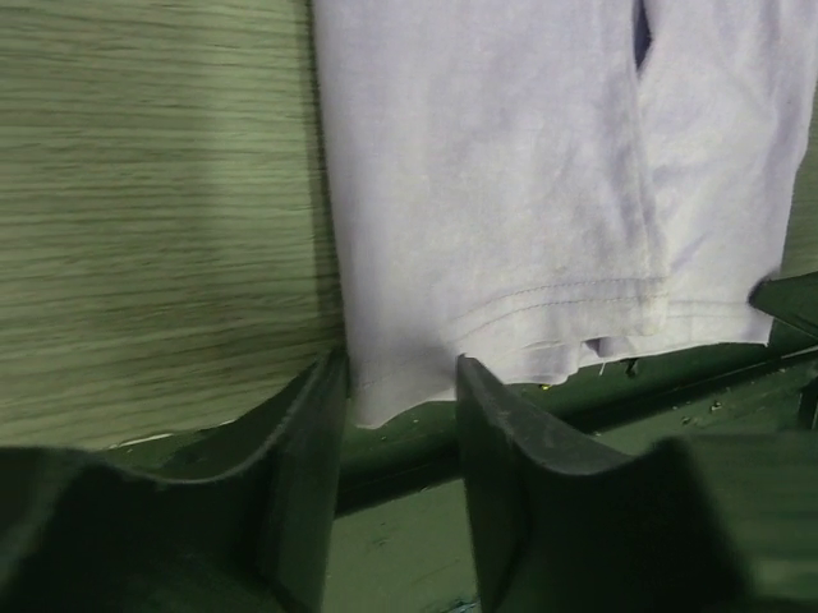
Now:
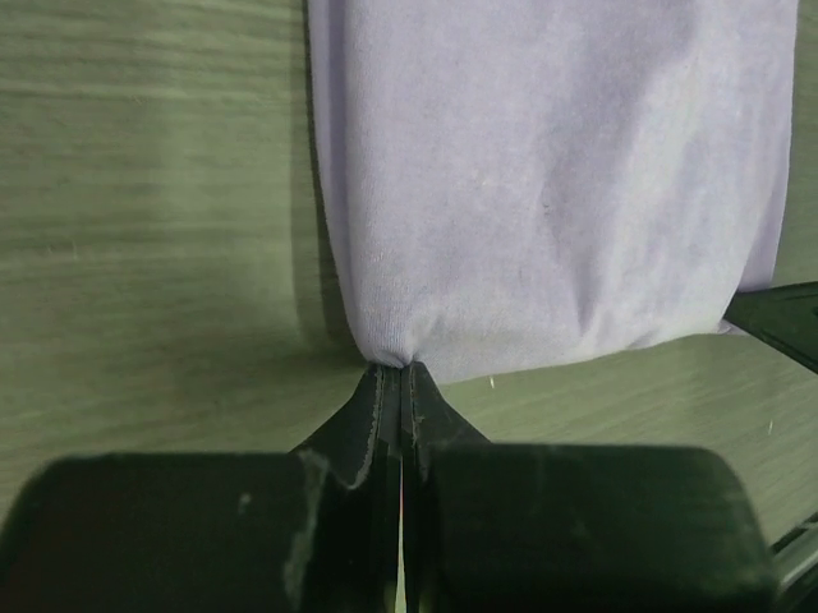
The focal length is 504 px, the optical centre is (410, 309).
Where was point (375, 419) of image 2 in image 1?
on the gripper
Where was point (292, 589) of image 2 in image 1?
on the gripper
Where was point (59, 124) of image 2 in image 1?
out of view
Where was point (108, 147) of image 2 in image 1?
out of view
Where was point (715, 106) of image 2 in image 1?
out of view
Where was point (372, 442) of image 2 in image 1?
on the gripper
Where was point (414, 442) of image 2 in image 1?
on the gripper
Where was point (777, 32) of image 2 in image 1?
out of view
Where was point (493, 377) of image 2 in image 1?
out of view
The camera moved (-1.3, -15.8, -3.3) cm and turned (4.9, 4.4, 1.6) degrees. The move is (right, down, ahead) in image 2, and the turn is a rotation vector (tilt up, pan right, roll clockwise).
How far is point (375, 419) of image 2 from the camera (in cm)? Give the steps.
In image 1: it moves with the camera, so can't triangulate
Depth by eye ~ 9.4 cm
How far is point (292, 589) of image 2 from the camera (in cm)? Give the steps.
In image 1: it moves with the camera, so can't triangulate
Depth by eye ~ 2.9 cm
